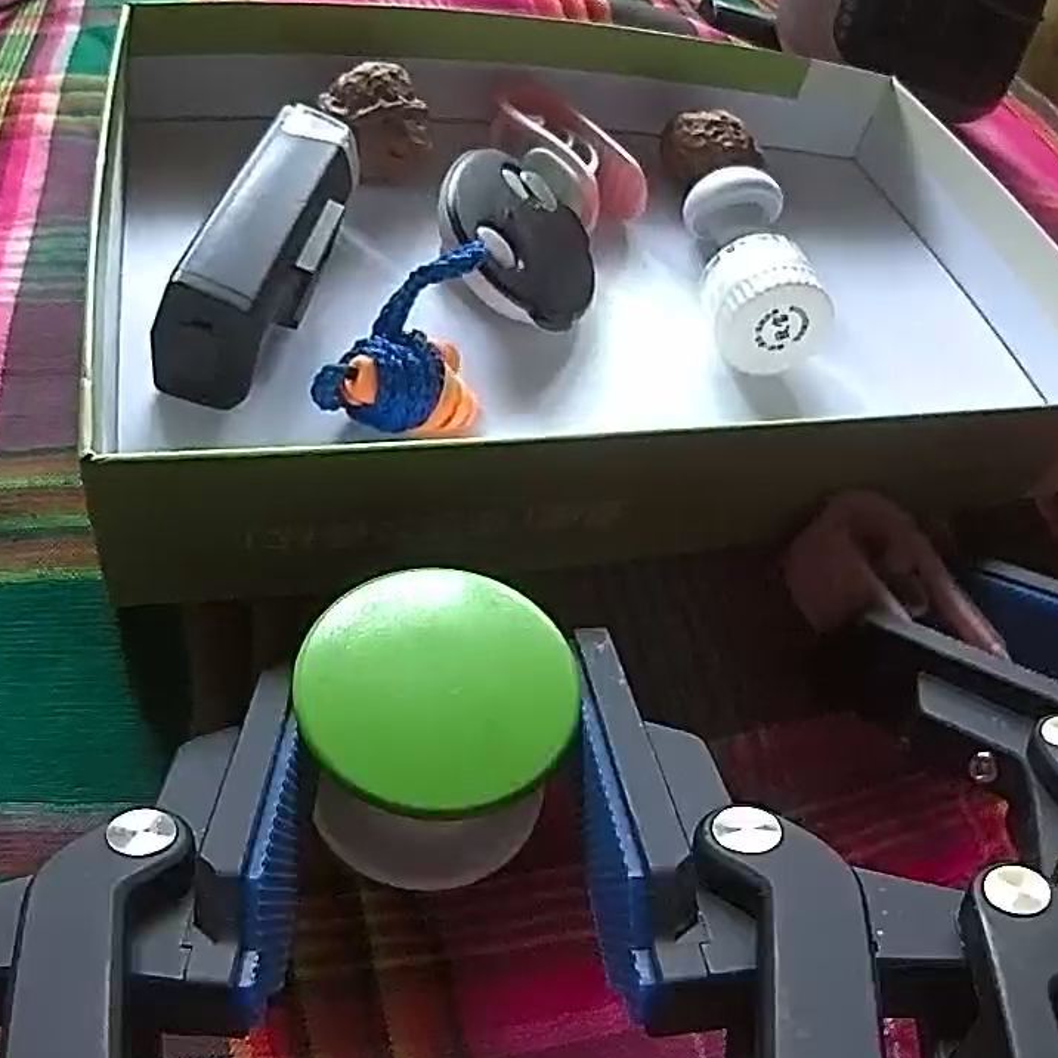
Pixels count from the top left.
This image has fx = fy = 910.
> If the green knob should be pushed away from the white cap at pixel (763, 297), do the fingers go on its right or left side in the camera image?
Right
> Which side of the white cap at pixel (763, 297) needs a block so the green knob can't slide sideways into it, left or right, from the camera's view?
Left
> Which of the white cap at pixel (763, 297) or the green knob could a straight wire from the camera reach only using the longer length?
The white cap
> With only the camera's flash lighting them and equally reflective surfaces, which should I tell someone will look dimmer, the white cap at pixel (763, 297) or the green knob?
The white cap
